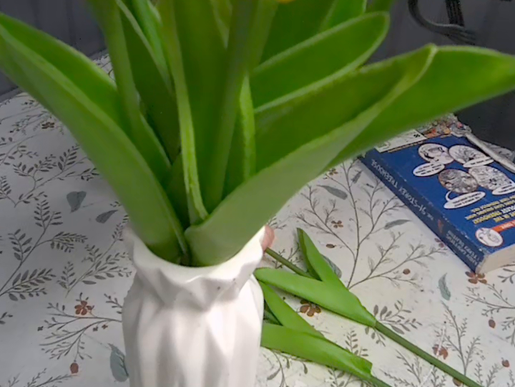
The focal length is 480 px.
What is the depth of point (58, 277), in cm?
39.3
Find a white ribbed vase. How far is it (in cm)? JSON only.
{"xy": [192, 374], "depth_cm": 18.6}
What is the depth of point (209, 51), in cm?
10.9
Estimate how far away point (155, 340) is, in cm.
18.1
